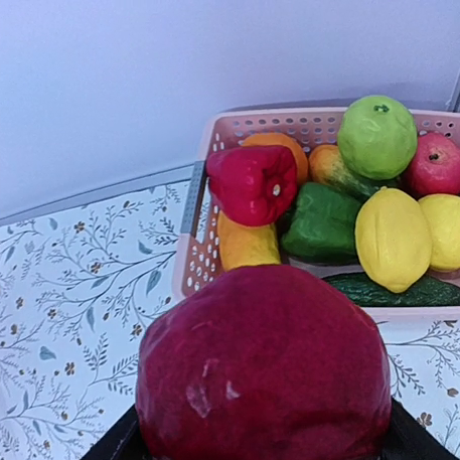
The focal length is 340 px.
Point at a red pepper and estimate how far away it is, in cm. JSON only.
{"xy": [253, 180], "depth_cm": 27.2}
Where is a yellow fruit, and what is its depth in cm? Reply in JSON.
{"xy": [392, 226], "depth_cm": 25.0}
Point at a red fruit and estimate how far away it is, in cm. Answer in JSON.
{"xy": [264, 376], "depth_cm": 6.3}
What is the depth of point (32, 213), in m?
0.469
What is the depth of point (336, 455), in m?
0.062
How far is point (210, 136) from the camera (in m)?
0.347
